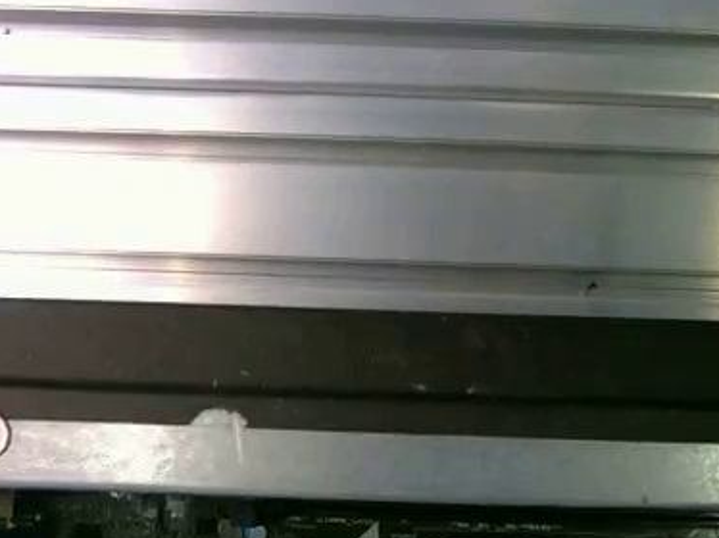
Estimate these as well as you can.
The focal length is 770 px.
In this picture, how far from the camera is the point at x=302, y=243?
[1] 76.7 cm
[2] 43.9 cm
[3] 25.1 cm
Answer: [3]
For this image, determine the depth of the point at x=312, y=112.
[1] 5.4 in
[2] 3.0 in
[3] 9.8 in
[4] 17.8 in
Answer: [3]
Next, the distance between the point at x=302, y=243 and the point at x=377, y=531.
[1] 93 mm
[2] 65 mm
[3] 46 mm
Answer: [1]
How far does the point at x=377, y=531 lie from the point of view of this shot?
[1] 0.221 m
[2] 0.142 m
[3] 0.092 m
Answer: [1]
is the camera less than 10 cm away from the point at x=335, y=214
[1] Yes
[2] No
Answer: [2]
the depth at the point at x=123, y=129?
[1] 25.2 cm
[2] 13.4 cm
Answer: [1]
